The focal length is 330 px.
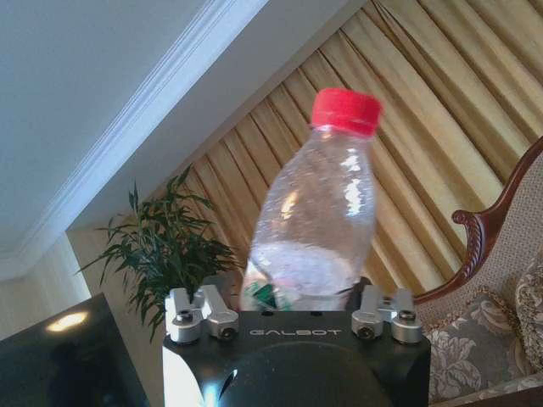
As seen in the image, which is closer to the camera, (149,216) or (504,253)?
(504,253)

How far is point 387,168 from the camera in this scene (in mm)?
2118

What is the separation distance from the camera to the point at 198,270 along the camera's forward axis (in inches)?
81.69

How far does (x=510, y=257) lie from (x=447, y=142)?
0.824 meters

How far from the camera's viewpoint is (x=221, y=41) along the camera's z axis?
5.699 ft

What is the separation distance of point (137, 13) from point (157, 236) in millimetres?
1236

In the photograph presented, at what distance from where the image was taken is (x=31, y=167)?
2.150 m

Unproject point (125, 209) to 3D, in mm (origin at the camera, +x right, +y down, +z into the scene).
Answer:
(-1239, 33, 2873)

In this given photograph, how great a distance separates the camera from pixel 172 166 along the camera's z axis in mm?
2677

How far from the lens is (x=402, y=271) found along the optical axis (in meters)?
2.120

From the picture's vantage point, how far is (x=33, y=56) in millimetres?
1555

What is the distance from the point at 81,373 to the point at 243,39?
2.160 metres

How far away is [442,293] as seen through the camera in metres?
1.498

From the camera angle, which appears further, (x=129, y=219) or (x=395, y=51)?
(x=129, y=219)

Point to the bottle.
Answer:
[318,221]

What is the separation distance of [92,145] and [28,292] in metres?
1.491

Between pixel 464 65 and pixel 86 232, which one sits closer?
pixel 464 65

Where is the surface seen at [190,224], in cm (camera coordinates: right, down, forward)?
(-55.3, 13.1, 237.5)
